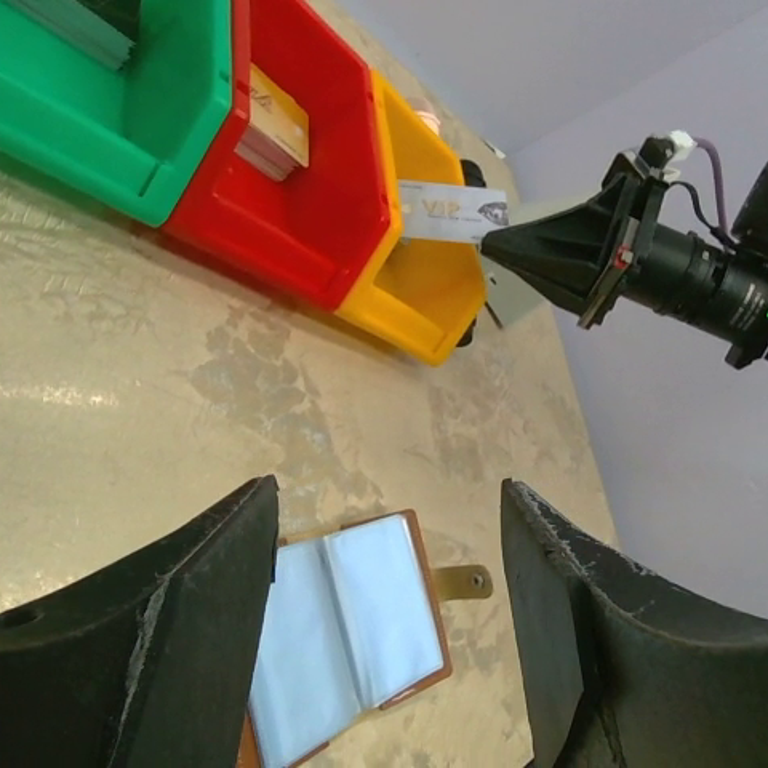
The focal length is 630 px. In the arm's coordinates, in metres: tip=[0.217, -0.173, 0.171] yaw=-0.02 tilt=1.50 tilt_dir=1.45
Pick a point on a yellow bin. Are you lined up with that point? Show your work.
Yellow bin: at (416, 272)
Spot straight below the gripper: (50, 607)
Error right in the image ≈ 0.185 m
Error up in the image ≈ 0.304 m
Image right, in the arm's axes = (cos(yaw), sin(yaw)) = (cos(-0.02), sin(-0.02)) = (1.000, -0.020)
Image up, in the arm's axes = (-sin(yaw), cos(yaw)) = (0.020, 1.000)
Move = error right × image right + error up × image up = 0.185 × (1.000, -0.020) + 0.304 × (0.020, 1.000) = (0.191, 0.300) m
Target = tip + move = (0.217, -0.173) + (0.191, 0.300) = (0.408, 0.127) m
Distance to move = √(0.191² + 0.300²) = 0.356 m
Lined up (within 0.02 m)? 0.356 ≥ 0.02, so no
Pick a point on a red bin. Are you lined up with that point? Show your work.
Red bin: at (309, 215)
Spot straight below the gripper: (50, 607)
Error right in the image ≈ 0.071 m
Error up in the image ≈ 0.265 m
Image right, in the arm's axes = (cos(yaw), sin(yaw)) = (cos(-0.02), sin(-0.02)) = (1.000, -0.020)
Image up, in the arm's axes = (-sin(yaw), cos(yaw)) = (0.020, 1.000)
Move = error right × image right + error up × image up = 0.071 × (1.000, -0.020) + 0.265 × (0.020, 1.000) = (0.076, 0.264) m
Target = tip + move = (0.217, -0.173) + (0.076, 0.264) = (0.293, 0.091) m
Distance to move = √(0.076² + 0.264²) = 0.275 m
Lined up (within 0.02 m)? 0.275 ≥ 0.02, so no
